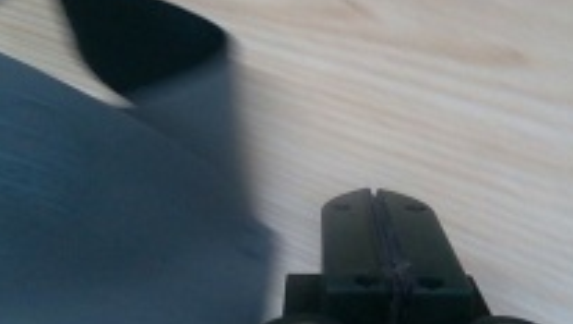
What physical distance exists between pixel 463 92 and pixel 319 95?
1.55 inches

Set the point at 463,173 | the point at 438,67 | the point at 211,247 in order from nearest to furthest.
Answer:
the point at 211,247 < the point at 463,173 < the point at 438,67

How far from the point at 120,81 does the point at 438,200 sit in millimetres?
88

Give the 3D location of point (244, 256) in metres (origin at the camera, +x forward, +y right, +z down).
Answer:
(0.131, -0.009, 0.021)

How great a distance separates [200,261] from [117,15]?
68mm

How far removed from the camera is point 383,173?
0.15 m

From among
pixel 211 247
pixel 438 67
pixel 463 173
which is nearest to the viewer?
pixel 211 247

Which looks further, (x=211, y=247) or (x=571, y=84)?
(x=571, y=84)

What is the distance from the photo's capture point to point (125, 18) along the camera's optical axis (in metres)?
0.15

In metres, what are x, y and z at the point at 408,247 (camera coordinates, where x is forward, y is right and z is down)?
(0.089, 0.018, 0.013)

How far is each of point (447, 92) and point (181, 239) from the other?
8.6 cm

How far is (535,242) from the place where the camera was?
0.452 ft

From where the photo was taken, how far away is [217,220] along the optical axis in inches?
5.00

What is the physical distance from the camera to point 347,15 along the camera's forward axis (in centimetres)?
18.4

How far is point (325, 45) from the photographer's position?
17.6 cm

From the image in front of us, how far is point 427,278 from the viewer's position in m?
0.08

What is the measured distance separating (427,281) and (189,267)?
2.24 inches

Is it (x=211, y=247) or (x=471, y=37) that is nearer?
(x=211, y=247)

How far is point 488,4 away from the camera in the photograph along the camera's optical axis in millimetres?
186

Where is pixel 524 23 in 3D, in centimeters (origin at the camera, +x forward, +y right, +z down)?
(18.1, 7.1, -4.1)

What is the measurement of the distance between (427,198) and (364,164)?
18 millimetres

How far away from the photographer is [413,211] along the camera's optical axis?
0.11m

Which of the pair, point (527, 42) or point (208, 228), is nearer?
point (208, 228)
